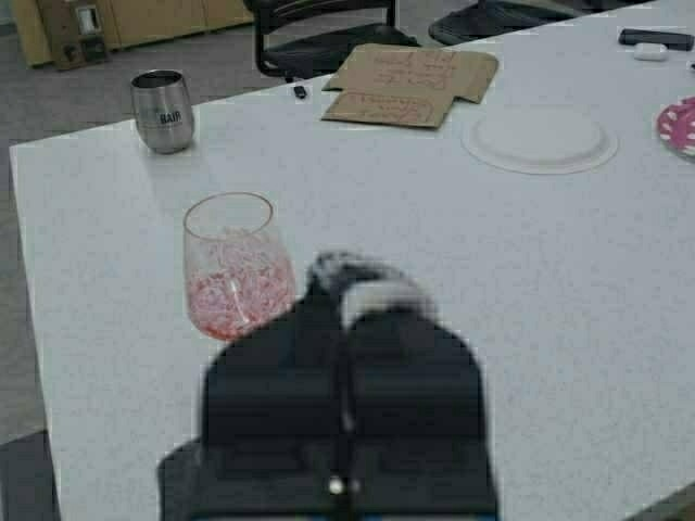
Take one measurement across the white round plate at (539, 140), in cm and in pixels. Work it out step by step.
Real size ~ 20.9 cm
Endpoints: (463, 140), (617, 140)
Size in the image = 617 - 463 = 154 px
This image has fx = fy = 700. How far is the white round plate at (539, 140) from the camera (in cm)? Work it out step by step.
Depth = focal length * real size / size in the image = 700 * 20.9 / 154 = 95.0 cm
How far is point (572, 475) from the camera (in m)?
0.521
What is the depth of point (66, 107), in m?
3.176
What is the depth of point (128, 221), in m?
0.841
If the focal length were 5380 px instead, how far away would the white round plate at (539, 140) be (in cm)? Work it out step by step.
Depth = focal length * real size / size in the image = 5380 * 20.9 / 154 = 730.1 cm
